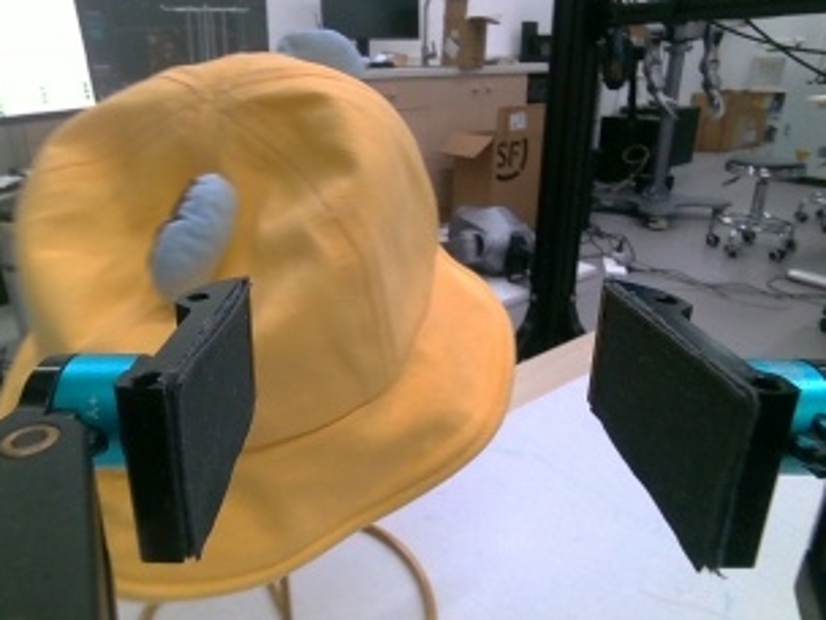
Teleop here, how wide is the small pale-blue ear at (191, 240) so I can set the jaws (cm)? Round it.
My estimate is 2 cm.

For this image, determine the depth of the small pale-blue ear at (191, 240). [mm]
It's about 169 mm away.

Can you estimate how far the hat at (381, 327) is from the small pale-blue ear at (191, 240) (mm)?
Best guess: 62 mm.

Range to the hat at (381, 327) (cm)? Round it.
That's 18 cm.

